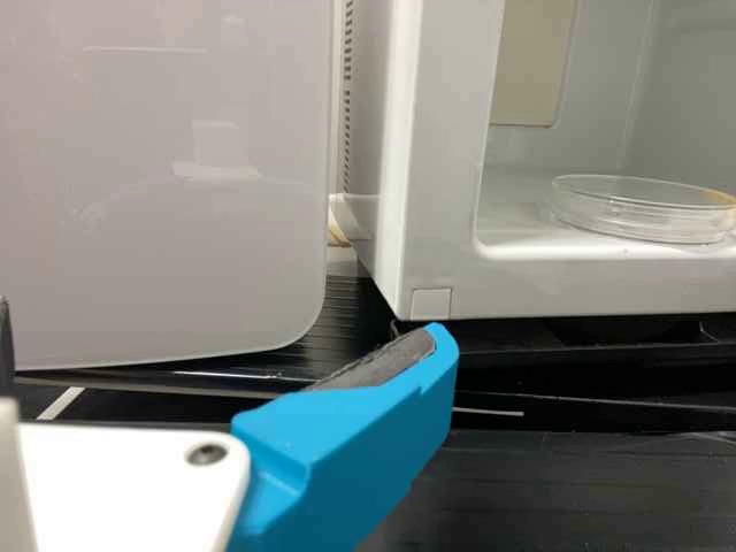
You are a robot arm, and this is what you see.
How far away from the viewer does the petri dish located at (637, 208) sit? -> I'd estimate 0.256 m.
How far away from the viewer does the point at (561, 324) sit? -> I'd estimate 0.260 m.
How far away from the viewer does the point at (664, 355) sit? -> I'd estimate 0.249 m.
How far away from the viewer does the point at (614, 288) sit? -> I'd estimate 0.240 m.
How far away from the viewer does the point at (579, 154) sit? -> I'd estimate 0.474 m.
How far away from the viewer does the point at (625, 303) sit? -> I'd estimate 0.244 m.
